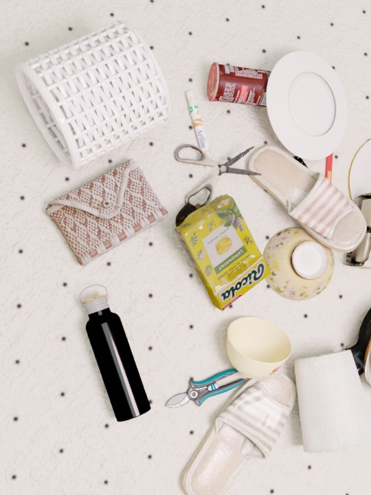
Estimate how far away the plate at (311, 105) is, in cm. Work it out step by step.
Edge pixels: (306, 51), (306, 160)
Actual size across the view ≈ 20.7 cm
Apparent size = 160 - 51 = 109 px
Focal length ≈ 630 px
Depth = focal length * actual size / apparent size = 630 * 20.7 / 109 = 119.6 cm
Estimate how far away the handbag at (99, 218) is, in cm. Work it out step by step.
Edge pixels: (63, 236), (150, 185)
Actual size across the view ≈ 17.7 cm
Apparent size = sqrt((150 - 63)^2 + (236 - 185)^2) = 101 px
Depth = focal length * actual size / apparent size = 630 * 17.7 / 101 = 110.4 cm
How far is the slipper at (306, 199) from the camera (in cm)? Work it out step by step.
Edge pixels: (255, 151), (359, 244)
Actual size across the view ≈ 25.8 cm
Apparent size = sqrt((359 - 255)^2 + (244 - 151)^2) = 140 px
Depth = focal length * actual size / apparent size = 630 * 25.8 / 140 = 116.1 cm
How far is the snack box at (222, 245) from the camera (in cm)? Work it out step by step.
Edge pixels: (200, 206), (244, 293)
Actual size across the view ≈ 17.4 cm
Apparent size = sqrt((244 - 200)^2 + (293 - 206)^2) = 97 px
Depth = focal length * actual size / apparent size = 630 * 17.4 / 97 = 113.0 cm
